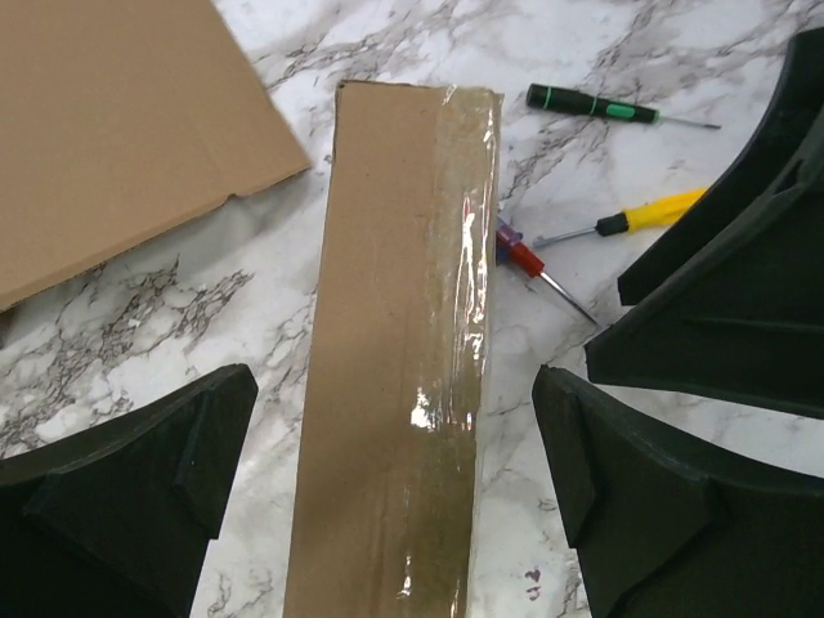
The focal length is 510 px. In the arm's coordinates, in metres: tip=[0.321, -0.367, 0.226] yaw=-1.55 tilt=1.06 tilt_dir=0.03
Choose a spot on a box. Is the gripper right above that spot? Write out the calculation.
Box: pixel (386, 386)
Where the gripper would land: (397, 383)
Offset right in the picture ≈ -0.003 m
Offset up in the picture ≈ -0.001 m
Picture right, in the arm's axes = (cos(yaw), sin(yaw)) = (cos(-1.55), sin(-1.55)) = (0.021, -1.000)
Picture up, in the arm's axes = (-sin(yaw), cos(yaw)) = (1.000, 0.021)
Move = offset right · picture right + offset up · picture up = -0.003 · (0.021, -1.000) + (-0.001) · (1.000, 0.021) = (-0.001, 0.003) m
New position = tip + move = (0.321, -0.367) + (-0.001, 0.003) = (0.320, -0.364) m
Length of the move = √((-0.001)² + 0.003²) = 0.003 m
Lined up (within 0.02 m)? 0.003 < 0.02, so yes
